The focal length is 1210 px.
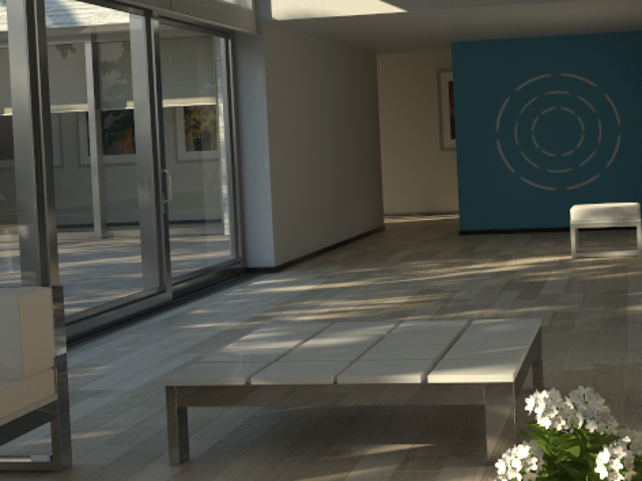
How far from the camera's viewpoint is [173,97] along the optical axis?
9.26 meters

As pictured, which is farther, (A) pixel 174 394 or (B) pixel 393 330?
(B) pixel 393 330

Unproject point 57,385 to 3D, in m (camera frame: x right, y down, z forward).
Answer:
(-0.91, 0.50, 4.32)

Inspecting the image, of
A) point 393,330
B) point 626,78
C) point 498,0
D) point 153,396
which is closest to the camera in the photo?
point 393,330

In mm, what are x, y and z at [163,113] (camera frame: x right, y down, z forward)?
(-1165, -951, 9071)

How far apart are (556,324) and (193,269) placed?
358cm

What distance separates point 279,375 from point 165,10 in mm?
4783

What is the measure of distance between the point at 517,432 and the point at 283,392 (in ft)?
2.99

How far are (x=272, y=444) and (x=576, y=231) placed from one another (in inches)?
273

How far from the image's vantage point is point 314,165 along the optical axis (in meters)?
12.0

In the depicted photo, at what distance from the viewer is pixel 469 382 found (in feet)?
13.2

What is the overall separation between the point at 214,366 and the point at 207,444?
1.05 ft

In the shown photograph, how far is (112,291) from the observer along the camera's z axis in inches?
312

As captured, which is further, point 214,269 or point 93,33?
point 214,269

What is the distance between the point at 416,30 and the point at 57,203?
5619mm

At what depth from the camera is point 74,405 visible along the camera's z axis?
5469mm

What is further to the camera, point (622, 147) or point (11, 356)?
point (622, 147)

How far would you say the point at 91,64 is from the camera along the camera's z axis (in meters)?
7.70

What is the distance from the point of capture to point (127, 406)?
17.6 ft

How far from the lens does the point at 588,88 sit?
1314cm

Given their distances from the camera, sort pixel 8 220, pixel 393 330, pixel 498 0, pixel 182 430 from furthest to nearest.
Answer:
pixel 498 0 → pixel 8 220 → pixel 393 330 → pixel 182 430

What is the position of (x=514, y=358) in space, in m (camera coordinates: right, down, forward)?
(0.69, 0.42, 4.30)

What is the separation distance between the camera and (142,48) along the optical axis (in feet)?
27.8
